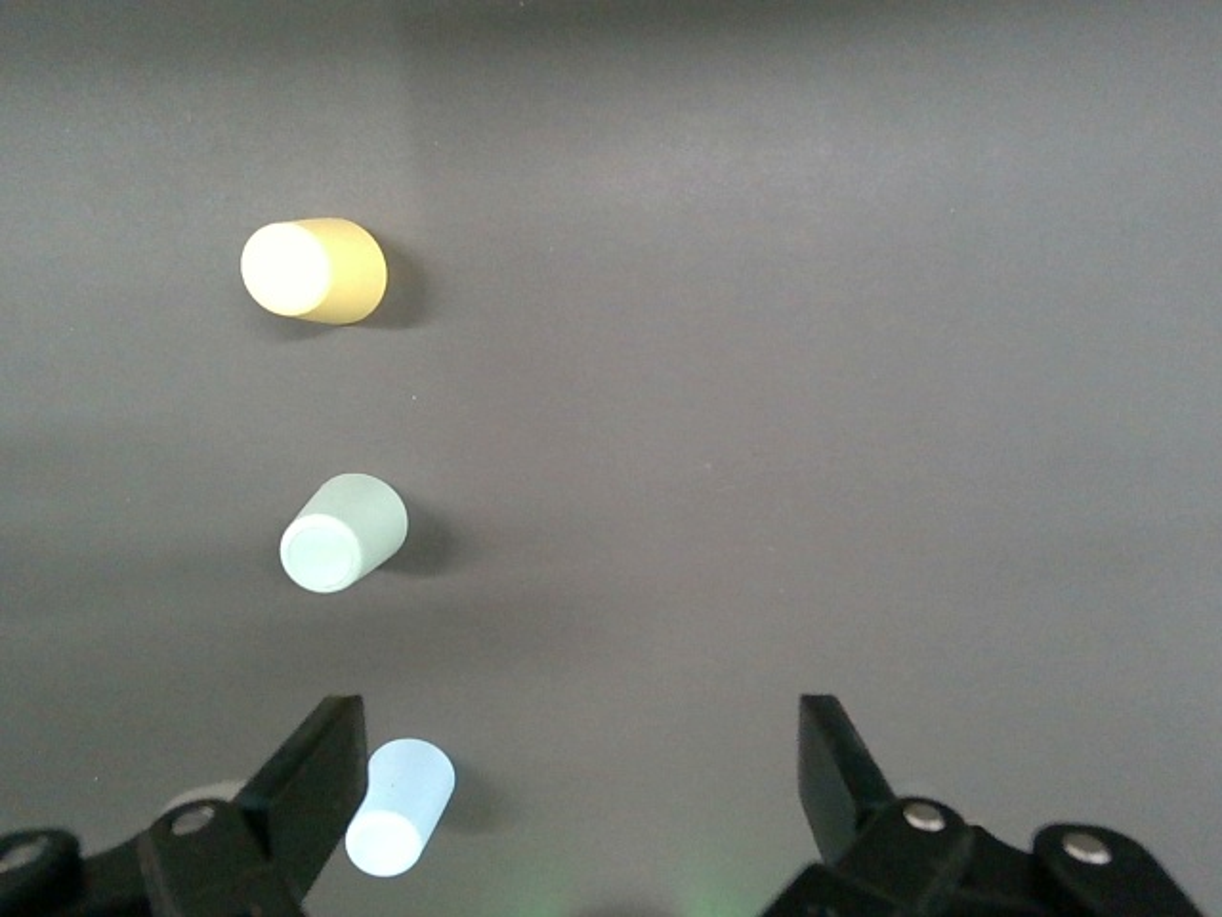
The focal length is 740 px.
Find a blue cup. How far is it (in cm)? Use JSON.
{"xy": [400, 807], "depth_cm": 55.6}
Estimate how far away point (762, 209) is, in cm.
53.8
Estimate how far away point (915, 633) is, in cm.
61.8
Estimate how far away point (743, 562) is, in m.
0.600
